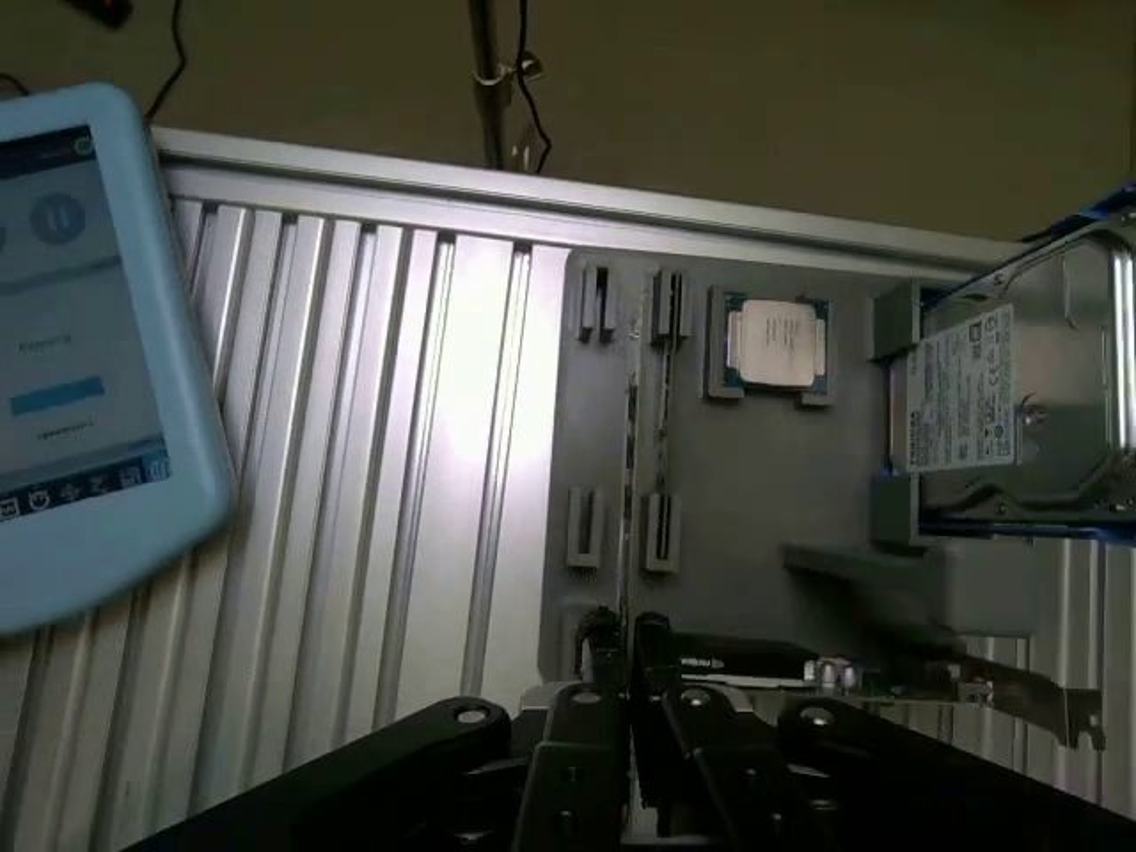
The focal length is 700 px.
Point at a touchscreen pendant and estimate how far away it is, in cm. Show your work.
Location: (82, 355)
Opposite edges: (116, 87), (116, 593)
Apparent size = 593 - 87 = 506 px
Physical size: about 22.2 cm
Depth = focal length * physical size / apparent size = 700 * 22.2 / 506 = 30.7 cm
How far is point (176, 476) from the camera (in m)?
0.298
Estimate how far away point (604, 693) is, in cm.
11.3
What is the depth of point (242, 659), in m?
0.325
